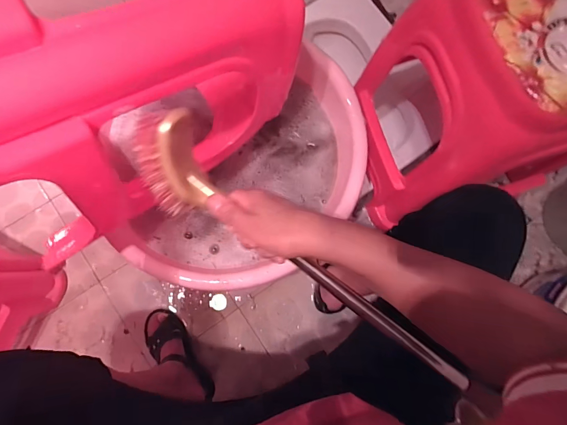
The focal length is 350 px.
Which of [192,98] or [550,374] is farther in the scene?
[192,98]

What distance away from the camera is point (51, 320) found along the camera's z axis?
800 millimetres

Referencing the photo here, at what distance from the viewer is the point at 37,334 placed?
0.788 metres

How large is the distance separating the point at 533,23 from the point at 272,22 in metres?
0.314

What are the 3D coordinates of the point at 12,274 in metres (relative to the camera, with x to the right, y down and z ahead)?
(-0.714, 0.164, 0.877)

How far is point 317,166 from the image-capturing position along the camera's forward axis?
78.6cm

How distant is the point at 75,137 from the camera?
346 millimetres

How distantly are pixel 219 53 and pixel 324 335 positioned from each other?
2.189 ft

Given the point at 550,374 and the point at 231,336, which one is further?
the point at 231,336

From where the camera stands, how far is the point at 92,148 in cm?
36.5

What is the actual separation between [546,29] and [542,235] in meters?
0.641

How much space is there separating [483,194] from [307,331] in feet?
1.668

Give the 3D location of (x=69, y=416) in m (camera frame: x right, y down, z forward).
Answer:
(-0.279, 0.265, 0.438)

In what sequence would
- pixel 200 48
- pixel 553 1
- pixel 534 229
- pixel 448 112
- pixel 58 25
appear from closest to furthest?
pixel 58 25, pixel 200 48, pixel 553 1, pixel 448 112, pixel 534 229

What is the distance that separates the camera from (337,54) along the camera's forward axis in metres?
1.040

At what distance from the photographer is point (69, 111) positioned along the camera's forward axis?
336mm

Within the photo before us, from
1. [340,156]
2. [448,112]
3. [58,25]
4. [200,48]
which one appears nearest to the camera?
[58,25]

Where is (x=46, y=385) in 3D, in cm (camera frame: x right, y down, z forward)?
(-30.8, 22.5, 43.5)

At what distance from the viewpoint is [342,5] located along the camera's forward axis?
98.8cm

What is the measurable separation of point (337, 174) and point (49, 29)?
1.900ft

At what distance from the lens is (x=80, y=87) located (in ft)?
1.102

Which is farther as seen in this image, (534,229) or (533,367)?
(534,229)

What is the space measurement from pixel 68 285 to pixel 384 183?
778 millimetres
